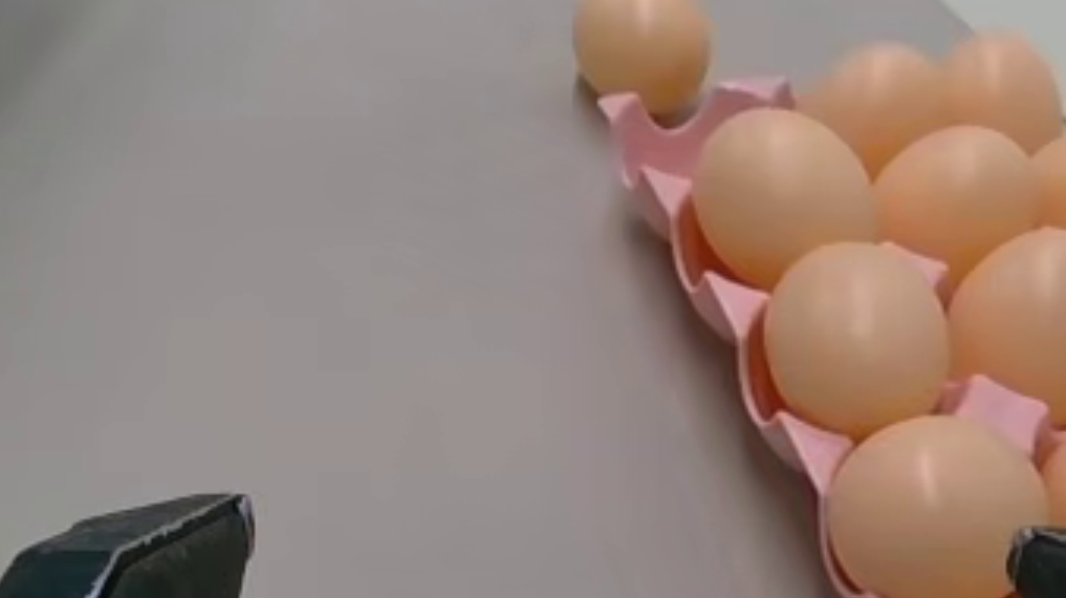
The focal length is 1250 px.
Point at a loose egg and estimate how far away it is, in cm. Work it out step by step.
Pixel: (643, 36)
Edges: (577, 14), (713, 64)
Size in pixels = sqrt((713 - 577)^2 + (64 - 14)^2) = 145 px
True size ≈ 4.3 cm
Distance = focal length * true size / size in pixels = 1250 * 4.3 / 145 = 37.1 cm
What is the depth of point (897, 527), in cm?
23.0
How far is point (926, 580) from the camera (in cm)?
22.9
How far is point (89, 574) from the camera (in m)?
0.073
